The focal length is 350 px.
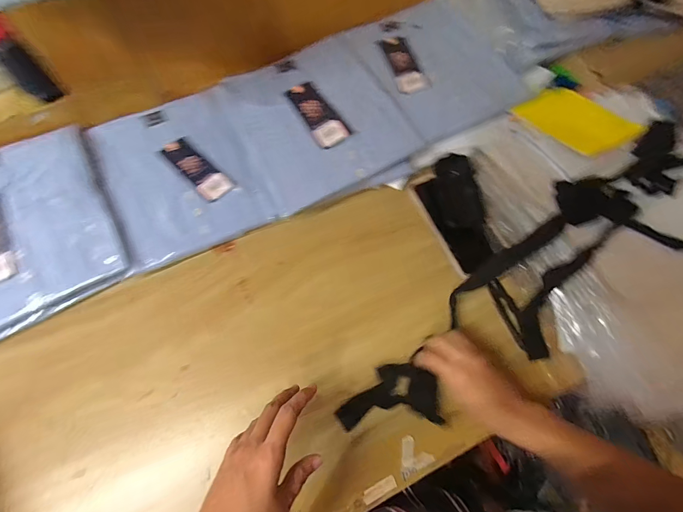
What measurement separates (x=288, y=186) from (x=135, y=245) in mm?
206

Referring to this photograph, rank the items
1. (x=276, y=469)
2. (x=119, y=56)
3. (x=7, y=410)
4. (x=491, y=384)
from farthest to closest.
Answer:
(x=119, y=56), (x=7, y=410), (x=491, y=384), (x=276, y=469)

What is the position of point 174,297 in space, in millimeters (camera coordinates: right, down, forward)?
(-207, 52, 429)

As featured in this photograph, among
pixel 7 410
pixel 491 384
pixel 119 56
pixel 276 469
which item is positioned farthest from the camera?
pixel 119 56

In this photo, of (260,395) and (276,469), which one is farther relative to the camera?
(260,395)

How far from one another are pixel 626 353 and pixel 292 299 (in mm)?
374

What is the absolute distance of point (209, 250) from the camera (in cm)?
46.0

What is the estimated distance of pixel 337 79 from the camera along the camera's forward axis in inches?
20.10

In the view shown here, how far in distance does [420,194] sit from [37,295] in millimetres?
488

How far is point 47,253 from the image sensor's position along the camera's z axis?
1.361 feet

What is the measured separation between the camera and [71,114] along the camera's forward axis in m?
0.499

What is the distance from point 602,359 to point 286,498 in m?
0.357

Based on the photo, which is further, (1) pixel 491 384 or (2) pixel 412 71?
(2) pixel 412 71

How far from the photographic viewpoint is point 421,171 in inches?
19.42

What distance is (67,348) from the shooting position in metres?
0.409

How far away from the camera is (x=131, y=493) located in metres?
0.356

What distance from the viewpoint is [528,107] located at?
0.532m

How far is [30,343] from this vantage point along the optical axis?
1.354ft

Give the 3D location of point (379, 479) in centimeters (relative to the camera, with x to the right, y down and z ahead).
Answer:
(4.0, 23.7, 36.7)

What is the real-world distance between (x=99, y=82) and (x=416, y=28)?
0.481 metres

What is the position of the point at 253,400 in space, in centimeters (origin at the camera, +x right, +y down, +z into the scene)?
(-10.1, 16.6, 39.7)

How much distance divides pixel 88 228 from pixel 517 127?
22.99 inches

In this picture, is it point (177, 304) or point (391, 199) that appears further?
point (391, 199)
